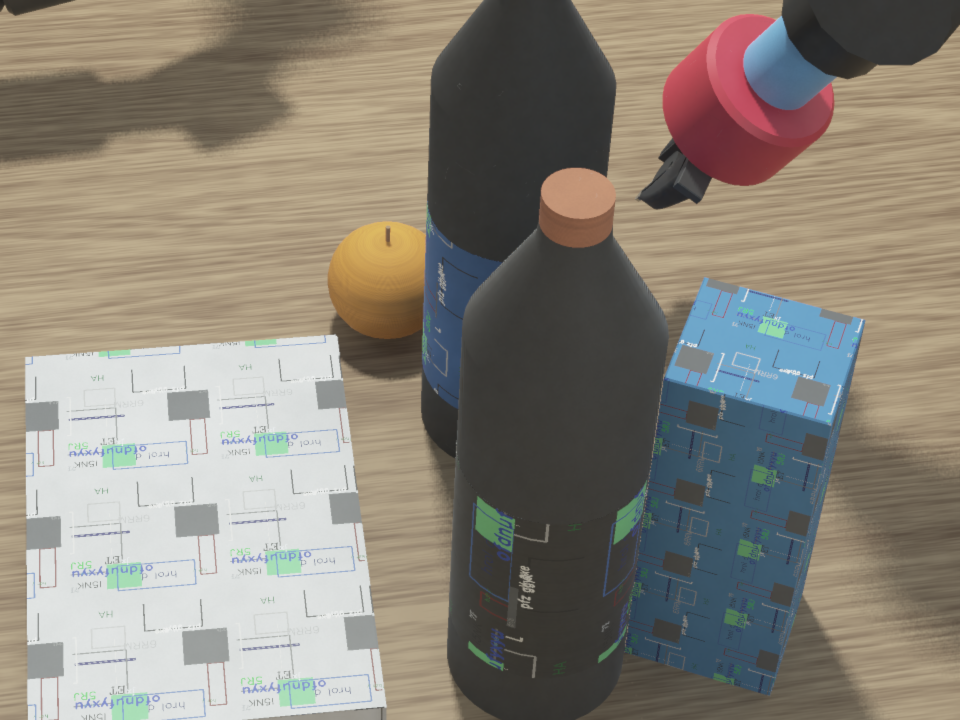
In this picture, how far from the camera is the bottle at column 553, row 461 in cm?
98.0 cm
In this picture, how far from the camera is the box at column 739, row 482 in cm?
103.9 cm
In this picture, how far from the camera is pixel column 75, row 571 in cm?
114.9 cm
In this picture, how far from the camera is pixel column 125, row 562 in cm?
115.5 cm
In this picture, how far from the camera is pixel column 300, row 365 in cm?
125.1 cm
